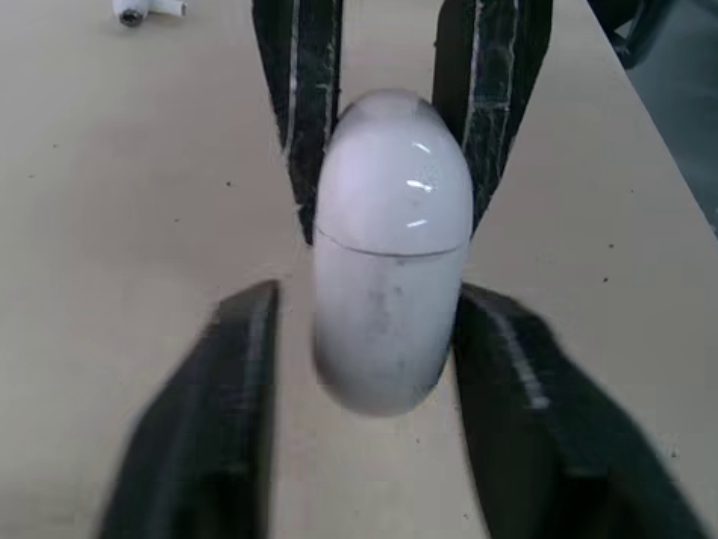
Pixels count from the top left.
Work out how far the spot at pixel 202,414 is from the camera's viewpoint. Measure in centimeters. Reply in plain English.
Somewhere near 6.6 cm.
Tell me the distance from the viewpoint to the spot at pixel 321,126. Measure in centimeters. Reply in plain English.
The depth is 9.6 cm.
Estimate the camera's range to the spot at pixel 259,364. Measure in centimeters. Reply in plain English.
It's roughly 7.5 cm from the lens.
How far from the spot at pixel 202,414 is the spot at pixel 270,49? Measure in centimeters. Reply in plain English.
Around 6.0 cm, point to point.
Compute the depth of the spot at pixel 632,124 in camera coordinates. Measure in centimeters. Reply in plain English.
I'd say 22.8 cm.
